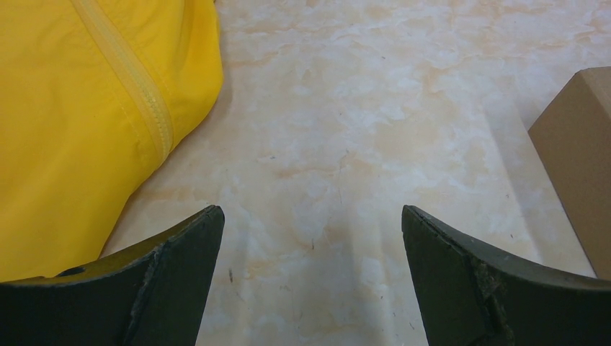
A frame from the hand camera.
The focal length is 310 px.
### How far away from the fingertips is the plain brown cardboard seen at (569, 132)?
17.6 centimetres.

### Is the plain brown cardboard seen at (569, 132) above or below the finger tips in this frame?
Above.

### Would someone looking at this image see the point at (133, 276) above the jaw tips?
No.

